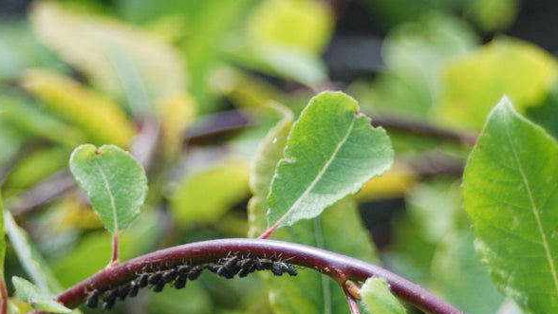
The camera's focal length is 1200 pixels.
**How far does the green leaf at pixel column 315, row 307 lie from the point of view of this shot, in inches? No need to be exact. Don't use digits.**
Eleven inches

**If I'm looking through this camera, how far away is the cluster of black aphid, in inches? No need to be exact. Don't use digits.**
Nine inches

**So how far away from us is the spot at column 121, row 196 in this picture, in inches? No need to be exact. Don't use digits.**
Nine inches

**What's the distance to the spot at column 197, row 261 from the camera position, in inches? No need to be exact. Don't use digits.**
Nine inches

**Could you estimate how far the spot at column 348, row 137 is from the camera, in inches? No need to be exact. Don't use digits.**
Nine inches

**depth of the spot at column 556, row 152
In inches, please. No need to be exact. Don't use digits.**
Nine inches

